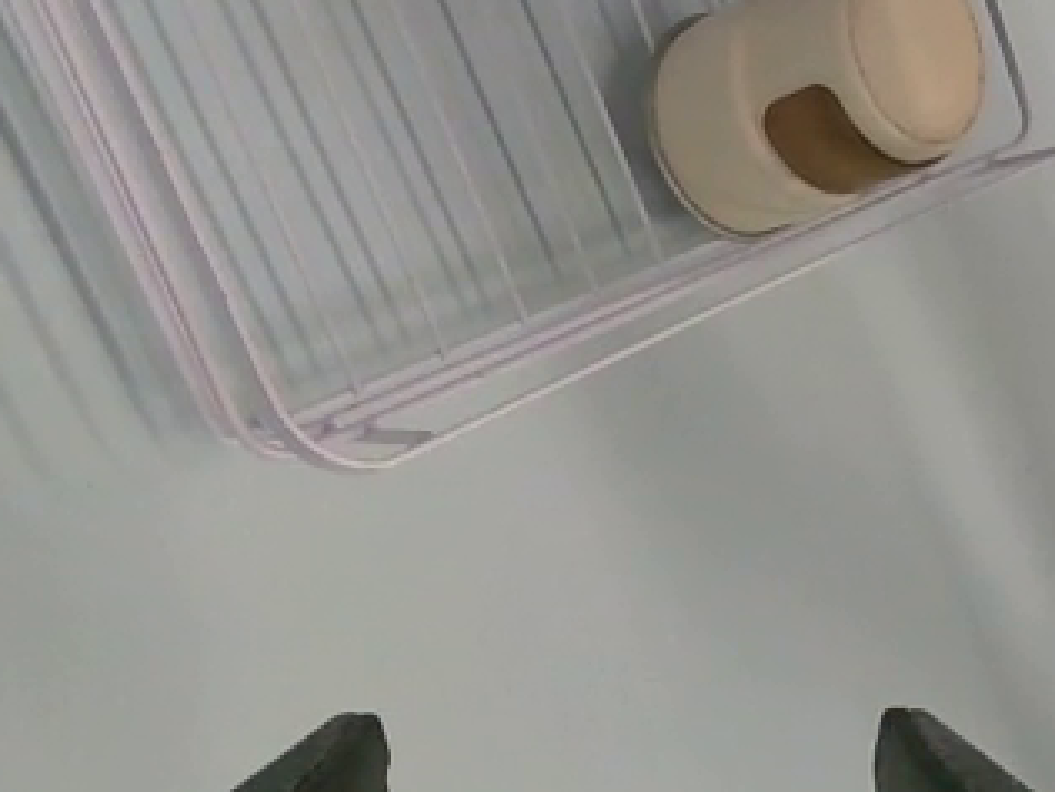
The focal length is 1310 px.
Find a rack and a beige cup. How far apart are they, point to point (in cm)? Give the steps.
Rack: at (315, 38), depth ≈ 38.5 cm
Beige cup: at (836, 81), depth ≈ 37.2 cm
Difference in the image plane ≈ 15.3 cm
Depth difference = 38.5 - 37.2 = 1.3 cm
Straight-line distance = √(difference in the image plane² + depth difference²) = √(15.3² + 1.3²) = 15.4 cm
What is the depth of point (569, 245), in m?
0.429
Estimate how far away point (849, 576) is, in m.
0.488
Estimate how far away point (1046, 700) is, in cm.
54.2
